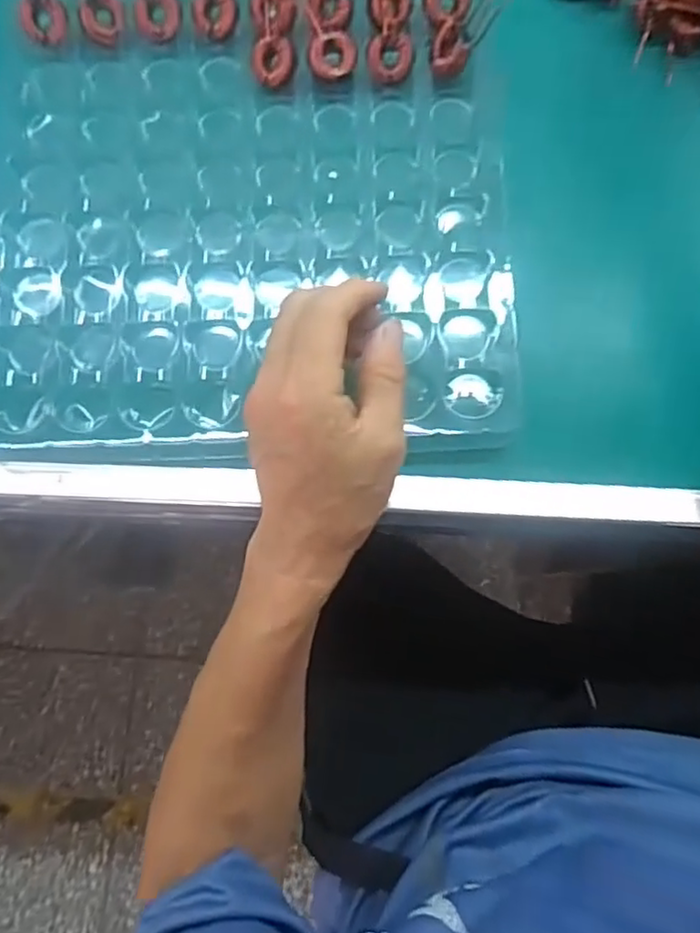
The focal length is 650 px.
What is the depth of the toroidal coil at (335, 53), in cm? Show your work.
Opposite edges: (332, 31), (332, 82)
Real size ≈ 3.0 cm
Size in the image = 82 - 31 = 51 px
Distance from the camera = focal length × real size / size in the image = 650 × 3.0 / 51 = 38.2 cm
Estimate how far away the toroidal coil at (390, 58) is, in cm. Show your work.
Opposite edges: (391, 36), (390, 86)
Real size ≈ 2.9 cm
Size in the image = √((391 - 390)² + (86 - 36)²) = 50 px
Distance from the camera = focal length × real size / size in the image = 650 × 2.9 / 50 = 37.7 cm
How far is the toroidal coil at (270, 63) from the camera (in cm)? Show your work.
Opposite edges: (273, 37), (273, 90)
Real size ≈ 3.1 cm
Size in the image = 90 - 37 = 53 px
Distance from the camera = focal length × real size / size in the image = 650 × 3.1 / 53 = 38.0 cm
